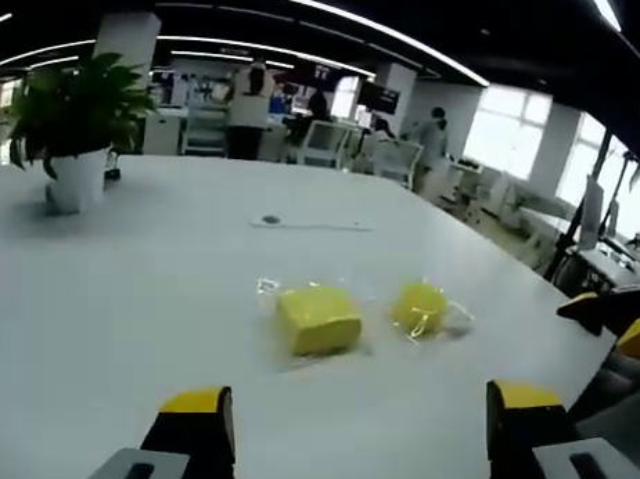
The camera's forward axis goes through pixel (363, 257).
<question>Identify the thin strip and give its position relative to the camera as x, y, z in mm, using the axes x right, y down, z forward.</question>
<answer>(-100, -52, 632)</answer>
